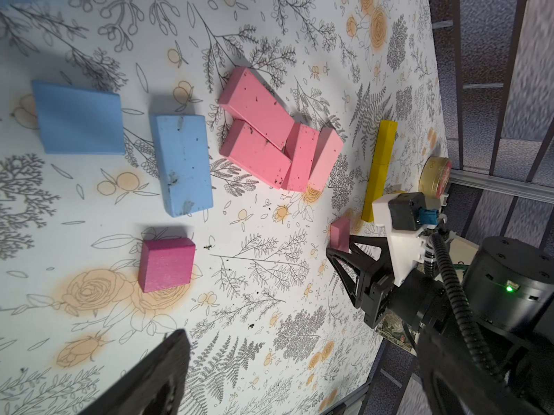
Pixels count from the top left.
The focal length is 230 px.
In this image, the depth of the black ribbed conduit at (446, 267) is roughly 14.4 cm.
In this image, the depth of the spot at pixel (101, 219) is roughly 14.9 cm.
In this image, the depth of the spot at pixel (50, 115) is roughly 11.2 cm.
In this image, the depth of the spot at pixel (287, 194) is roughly 24.6 cm.
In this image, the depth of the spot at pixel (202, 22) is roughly 15.2 cm.
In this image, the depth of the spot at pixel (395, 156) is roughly 40.2 cm.
